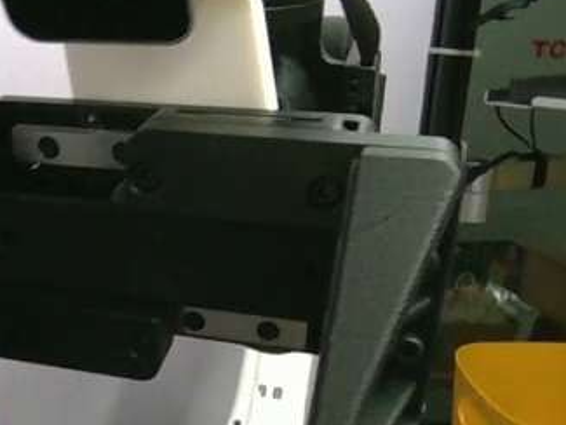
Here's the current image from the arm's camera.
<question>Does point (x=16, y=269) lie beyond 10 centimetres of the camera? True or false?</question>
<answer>True.</answer>
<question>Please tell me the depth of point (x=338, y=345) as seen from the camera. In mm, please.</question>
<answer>135 millimetres.</answer>
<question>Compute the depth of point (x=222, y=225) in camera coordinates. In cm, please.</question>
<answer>17.6 centimetres.</answer>
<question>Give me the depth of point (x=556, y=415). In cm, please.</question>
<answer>83.8 centimetres.</answer>
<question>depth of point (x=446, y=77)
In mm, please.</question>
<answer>749 millimetres.</answer>
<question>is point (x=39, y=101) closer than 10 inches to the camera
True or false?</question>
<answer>True.</answer>
